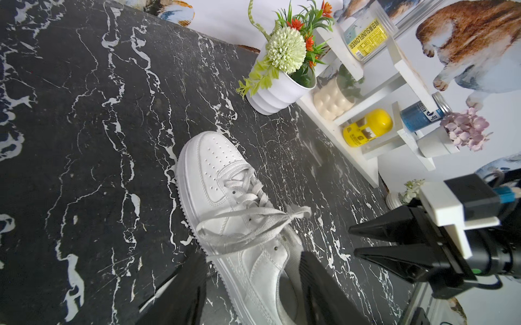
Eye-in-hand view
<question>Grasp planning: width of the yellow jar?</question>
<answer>6.7 cm</answer>
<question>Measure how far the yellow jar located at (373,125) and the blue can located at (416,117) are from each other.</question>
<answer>9.4 cm</answer>
